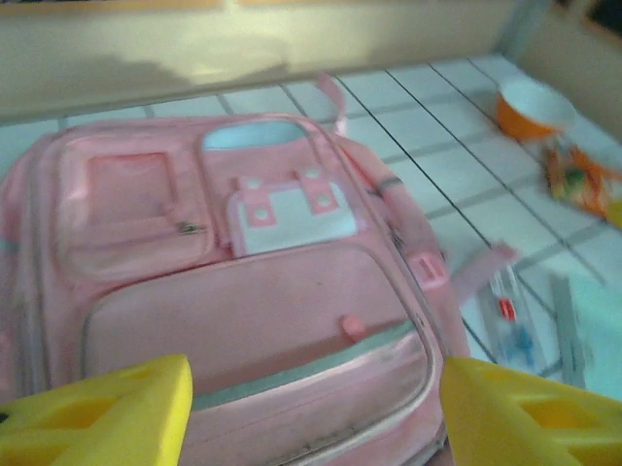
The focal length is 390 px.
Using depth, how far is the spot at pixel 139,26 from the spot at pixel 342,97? My estimate is 289 mm.
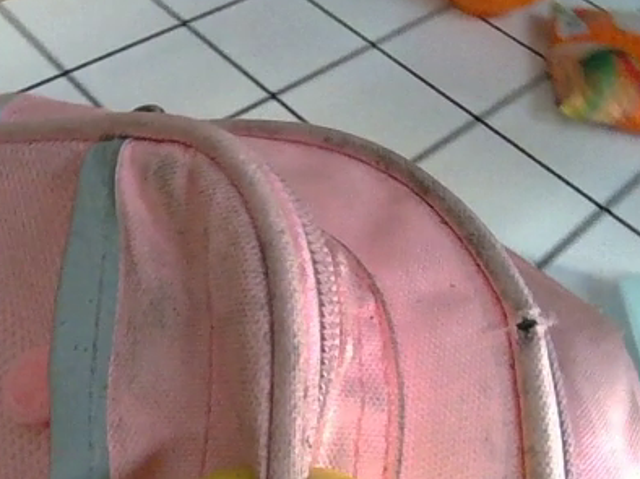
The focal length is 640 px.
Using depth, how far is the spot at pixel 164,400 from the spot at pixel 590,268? My estimate is 340 mm.
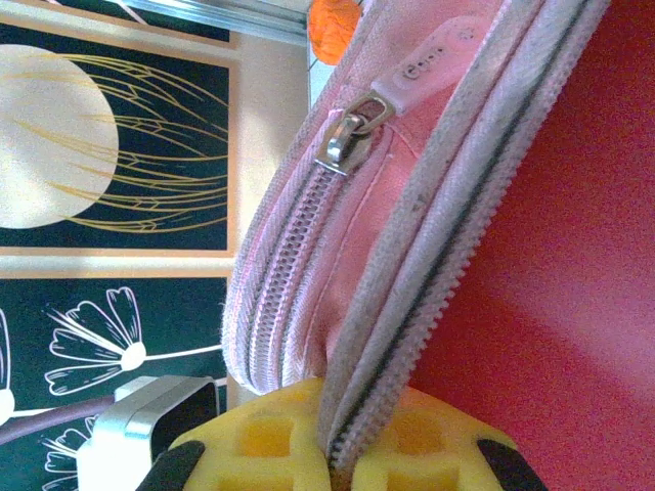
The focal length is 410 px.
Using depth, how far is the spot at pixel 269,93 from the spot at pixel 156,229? My estimate is 301 mm.
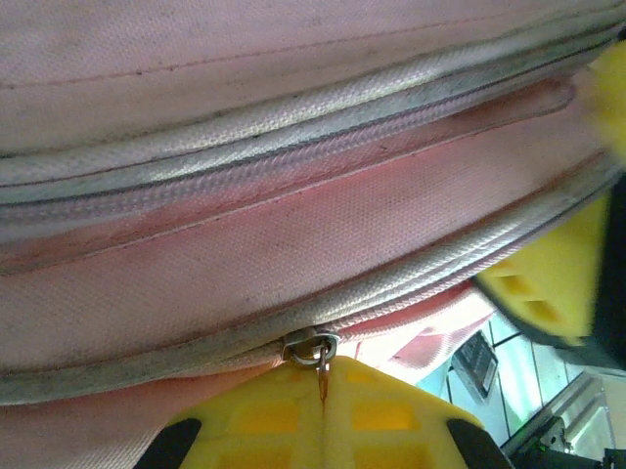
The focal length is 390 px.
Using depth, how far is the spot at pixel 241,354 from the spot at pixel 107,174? My estimate is 47 mm.
